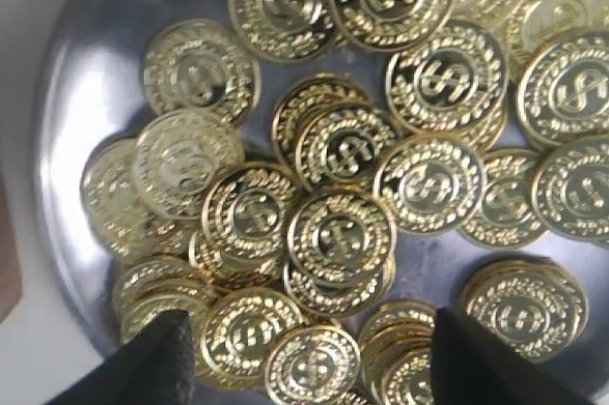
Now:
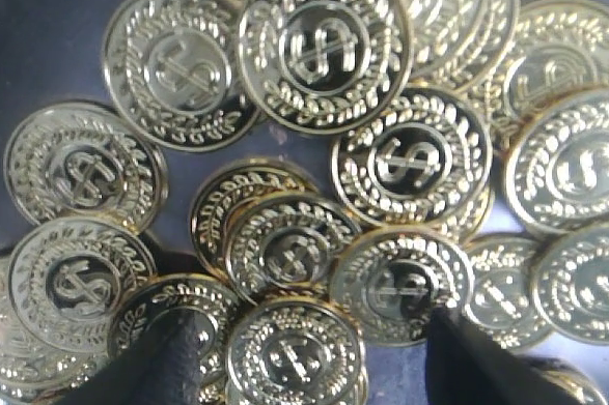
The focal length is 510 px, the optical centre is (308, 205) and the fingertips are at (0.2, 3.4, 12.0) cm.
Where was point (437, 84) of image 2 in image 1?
[472, 18]
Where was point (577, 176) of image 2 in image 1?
[572, 97]
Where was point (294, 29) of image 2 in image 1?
out of view
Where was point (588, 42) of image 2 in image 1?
out of view
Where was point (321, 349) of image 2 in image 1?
[362, 232]
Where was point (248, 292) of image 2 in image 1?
[310, 182]
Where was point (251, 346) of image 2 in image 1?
[308, 224]
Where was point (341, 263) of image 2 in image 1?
[385, 161]
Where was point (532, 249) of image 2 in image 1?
[534, 159]
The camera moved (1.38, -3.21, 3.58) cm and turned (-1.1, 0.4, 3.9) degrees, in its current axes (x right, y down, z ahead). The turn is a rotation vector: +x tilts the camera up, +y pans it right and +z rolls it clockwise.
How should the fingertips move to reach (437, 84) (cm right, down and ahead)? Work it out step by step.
Match in image 1: (472, 18)
Lens distortion: small
With the camera's turn undone = (472, 18) rotated by (1.1, -0.4, -3.9) degrees = (456, -3)
Shift in y = -3 − 84 = -87 px
Pixels from centre = -3 − 205 = -208 px
Depth = (focal length × move down − pixels from centre × move ahead) ÷ shift = (510 × (-3.21) − (-208) × 3.58) ÷ (-87) = (-1637.1 − (-744.64)) ÷ (-87) = -892.46 ÷ (-87) = 10.3 cm
Right of the camera = (x − centre x) × depth ÷ focal length = (437 − 308) × 10.3 ÷ 510 = 2.6 cm
Down from the camera = (y − centre y) × depth ÷ focal length = (84 − 205) × 10.3 ÷ 510 = -2.4 cm
From the fingertips = (right, down, depth) − fingertips = (2.6, -2.4, 10.3) − (0.2, 3.4, 12.0) = (2.4, -5.8, -1.7) cm
Is that point where the fingertips would close? no
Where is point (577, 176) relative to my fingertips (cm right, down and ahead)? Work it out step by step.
Match in image 1: (572, 97)
Lens distortion: small
With the camera's turn undone = (572, 97) rotated by (1.1, -0.4, -3.9) degrees = (560, 69)
Shift in y = 69 − 176 = -107 px
Pixels from centre = 69 − 205 = -136 px
Depth = (focal length × move down − pixels from centre × move ahead) ÷ shift = (510 × (-3.21) − (-136) × 3.58) ÷ (-107) = (-1637.1 − (-486.88)) ÷ (-107) = -1150.22 ÷ (-107) = 10.7 cm
Right of the camera = (x − centre x) × depth ÷ focal length = (577 − 308) × 10.7 ÷ 510 = 5.6 cm
Down from the camera = (y − centre y) × depth ÷ focal length = (176 − 205) × 10.7 ÷ 510 = -0.6 cm
From the fingertips = (right, down, depth) − fingertips = (5.6, -0.6, 10.7) − (0.2, 3.4, 12.0) = (5.4, -4.0, -1.3) cm
Is that point where the fingertips would close? no
